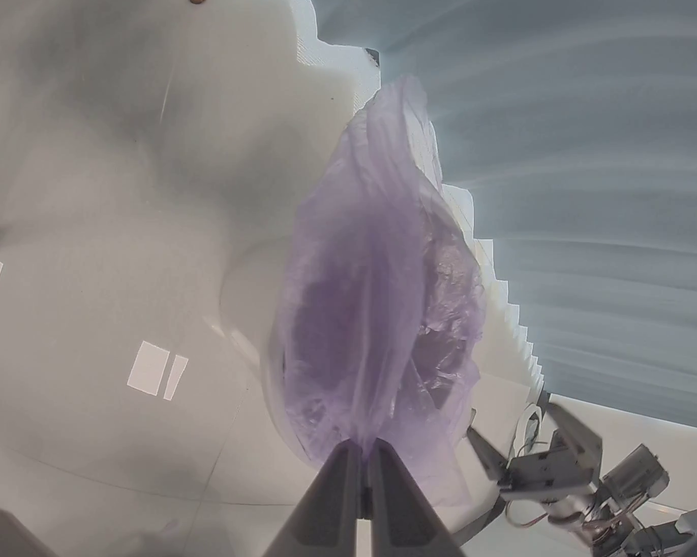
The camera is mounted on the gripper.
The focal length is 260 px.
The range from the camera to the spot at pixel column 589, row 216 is four hundred thirty-seven millimetres.
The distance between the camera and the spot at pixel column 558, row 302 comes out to seven hundred thirty-one millimetres.
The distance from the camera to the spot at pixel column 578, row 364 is nine hundred eighty-nine millimetres.
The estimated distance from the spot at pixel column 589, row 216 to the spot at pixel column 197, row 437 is eight hundred thirty-three millimetres.
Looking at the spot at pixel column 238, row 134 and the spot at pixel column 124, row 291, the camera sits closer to the spot at pixel column 124, row 291.
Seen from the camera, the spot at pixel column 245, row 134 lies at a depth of three hundred thirty-five millimetres.
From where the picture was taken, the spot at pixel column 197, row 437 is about two hundred ninety-four millimetres away.
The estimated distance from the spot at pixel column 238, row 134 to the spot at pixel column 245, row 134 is ten millimetres.
